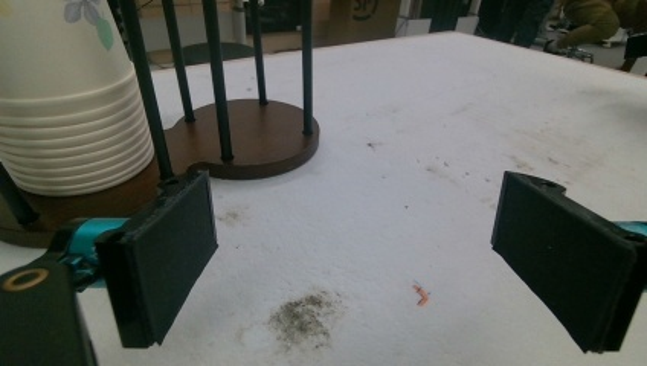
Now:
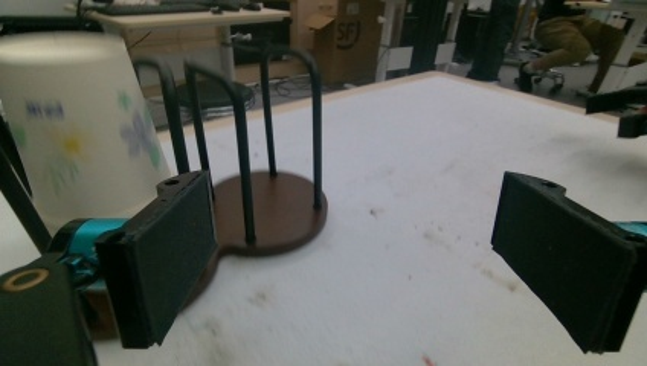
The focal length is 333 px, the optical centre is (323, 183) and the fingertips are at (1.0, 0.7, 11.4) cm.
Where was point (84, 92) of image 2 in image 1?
out of view
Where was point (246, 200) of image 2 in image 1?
[222, 121]
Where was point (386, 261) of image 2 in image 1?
[381, 190]
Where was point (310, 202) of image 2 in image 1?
[300, 127]
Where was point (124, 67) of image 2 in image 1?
out of view
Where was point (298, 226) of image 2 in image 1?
[284, 150]
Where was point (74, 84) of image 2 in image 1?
out of view
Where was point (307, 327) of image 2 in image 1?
[281, 247]
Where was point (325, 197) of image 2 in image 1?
[317, 124]
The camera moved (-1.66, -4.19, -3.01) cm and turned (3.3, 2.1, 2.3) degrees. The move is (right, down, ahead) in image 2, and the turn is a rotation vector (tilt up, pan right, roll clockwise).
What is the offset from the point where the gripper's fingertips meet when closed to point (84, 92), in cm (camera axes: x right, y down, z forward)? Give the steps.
In image 1: out of view, so can't triangulate
Depth ~ 14.4 cm
Right of the camera ~ -10.5 cm
Down from the camera ~ -4.0 cm
From the fingertips = (right, down, depth) - fingertips = (-10.5, -4.0, 14.4) - (1.0, 0.7, 11.4) = (-11.5, -4.7, 3.0) cm
Between the fingers? no
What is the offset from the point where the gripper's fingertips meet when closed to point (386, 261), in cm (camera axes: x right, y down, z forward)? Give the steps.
In image 1: (381, 190)
Lens distortion: small
Without the rotation = (381, 190) rotated by (-3.3, -2.1, -2.3) degrees = (369, 207)
Disparity in y = 207 - 261 = -54 px
Pixels from centre = 207 - 183 = 24 px
Depth = (focal length * move down - pixels from centre * move ahead) / disparity = (333 * (-4.19) - 24 * (-3.01)) / (-54) = (-1395.27 - (-72.24)) / (-54) = -1323.03 / (-54) = 24.5 cm
Right of the camera = (x - centre x) * depth / focal length = (386 - 323) * 24.5 / 333 = 4.6 cm
Down from the camera = (y - centre y) * depth / focal length = (261 - 183) * 24.5 / 333 = 5.7 cm
From the fingertips = (right, down, depth) - fingertips = (4.6, 5.7, 24.5) - (1.0, 0.7, 11.4) = (3.6, 5.0, 13.1) cm
Between the fingers? no
